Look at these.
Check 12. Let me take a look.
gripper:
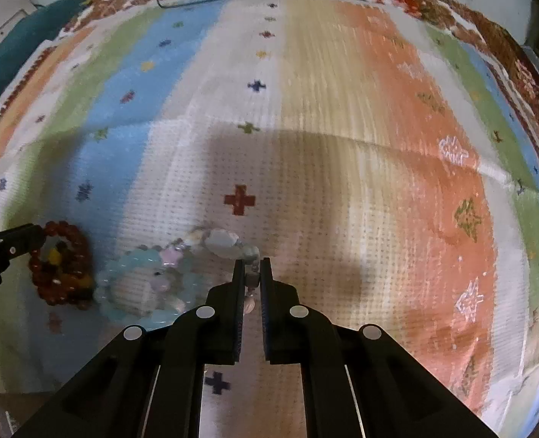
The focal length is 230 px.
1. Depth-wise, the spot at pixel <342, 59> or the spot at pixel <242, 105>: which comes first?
the spot at pixel <242, 105>
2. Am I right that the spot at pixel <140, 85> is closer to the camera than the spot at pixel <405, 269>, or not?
no
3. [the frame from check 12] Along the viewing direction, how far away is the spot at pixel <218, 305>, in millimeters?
roughly 86 millimeters
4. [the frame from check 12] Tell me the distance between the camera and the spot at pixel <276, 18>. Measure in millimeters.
roughly 245 millimeters
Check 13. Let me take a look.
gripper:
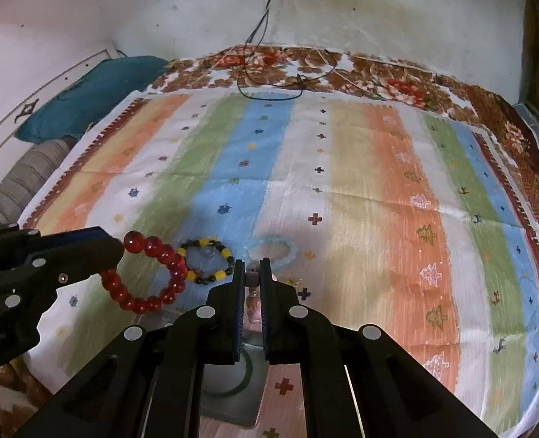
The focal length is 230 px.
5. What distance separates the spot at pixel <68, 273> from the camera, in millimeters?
roughly 73 millimeters
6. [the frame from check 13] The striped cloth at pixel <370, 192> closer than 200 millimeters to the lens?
no
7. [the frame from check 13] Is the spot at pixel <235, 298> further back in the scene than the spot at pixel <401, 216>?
no
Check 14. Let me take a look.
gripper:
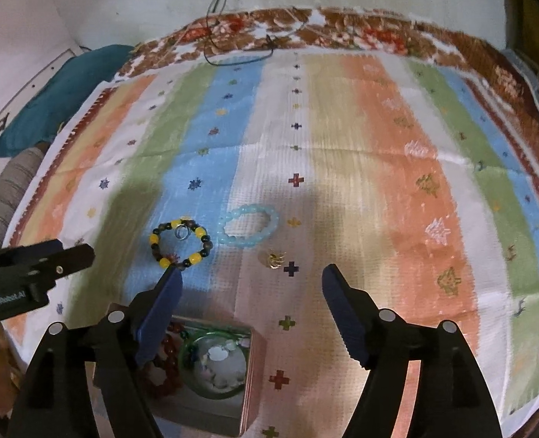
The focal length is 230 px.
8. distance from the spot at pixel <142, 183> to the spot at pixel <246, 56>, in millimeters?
roughly 469 millimeters
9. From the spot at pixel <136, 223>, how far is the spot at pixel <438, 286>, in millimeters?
roughly 395 millimeters
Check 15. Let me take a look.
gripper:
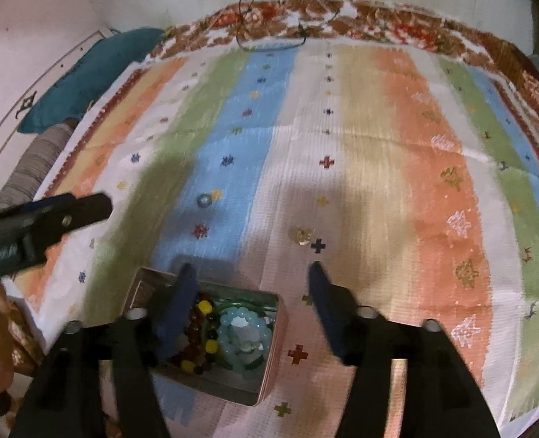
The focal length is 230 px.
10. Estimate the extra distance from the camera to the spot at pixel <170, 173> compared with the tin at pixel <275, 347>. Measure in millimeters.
roughly 177 millimeters
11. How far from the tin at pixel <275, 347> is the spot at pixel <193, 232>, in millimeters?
roughly 177 millimeters
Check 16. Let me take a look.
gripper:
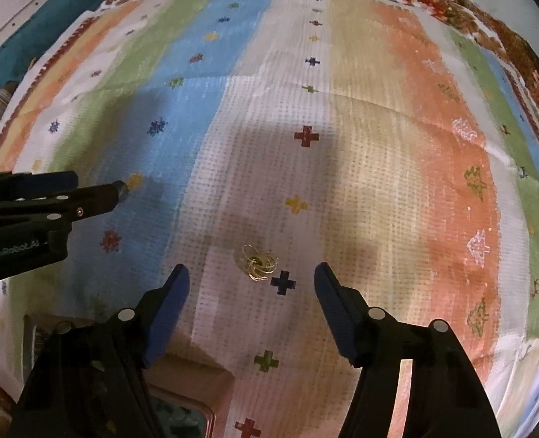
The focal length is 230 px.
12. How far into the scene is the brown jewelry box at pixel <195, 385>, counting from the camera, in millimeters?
roughly 97 millimeters
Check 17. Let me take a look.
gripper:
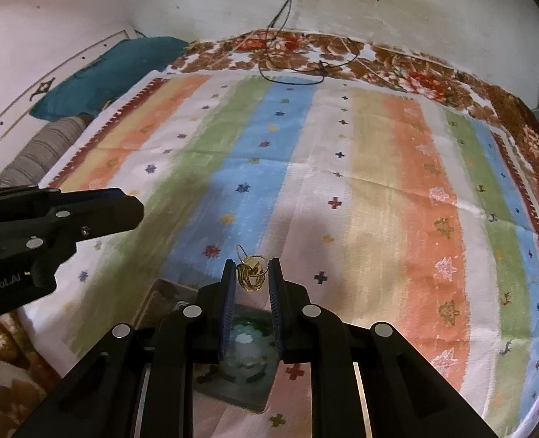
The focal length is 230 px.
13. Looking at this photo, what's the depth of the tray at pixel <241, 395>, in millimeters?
roughly 191 millimeters
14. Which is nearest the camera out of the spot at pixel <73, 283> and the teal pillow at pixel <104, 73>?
the spot at pixel <73, 283>
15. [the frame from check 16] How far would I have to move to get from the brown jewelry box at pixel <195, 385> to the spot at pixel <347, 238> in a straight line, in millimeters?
roughly 135 millimeters
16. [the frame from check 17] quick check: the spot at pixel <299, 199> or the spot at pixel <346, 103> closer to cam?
the spot at pixel <299, 199>
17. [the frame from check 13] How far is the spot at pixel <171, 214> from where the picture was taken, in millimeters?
roughly 362 millimeters
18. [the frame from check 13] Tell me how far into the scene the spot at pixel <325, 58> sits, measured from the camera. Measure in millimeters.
roughly 705 millimeters
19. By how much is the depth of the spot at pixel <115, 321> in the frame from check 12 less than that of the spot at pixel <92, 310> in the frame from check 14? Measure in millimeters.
104 millimeters
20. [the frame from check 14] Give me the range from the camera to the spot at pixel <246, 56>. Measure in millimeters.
roughly 535 millimeters
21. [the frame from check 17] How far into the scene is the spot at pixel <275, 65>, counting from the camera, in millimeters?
roughly 662 millimeters
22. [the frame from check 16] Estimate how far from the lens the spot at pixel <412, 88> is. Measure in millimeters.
roughly 205 millimeters
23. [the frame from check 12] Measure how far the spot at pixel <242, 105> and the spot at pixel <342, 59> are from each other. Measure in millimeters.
roughly 137 millimeters
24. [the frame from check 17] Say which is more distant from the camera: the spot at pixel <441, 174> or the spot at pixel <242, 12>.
the spot at pixel <242, 12>
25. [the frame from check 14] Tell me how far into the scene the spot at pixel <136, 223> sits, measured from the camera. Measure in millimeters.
roughly 293 millimeters
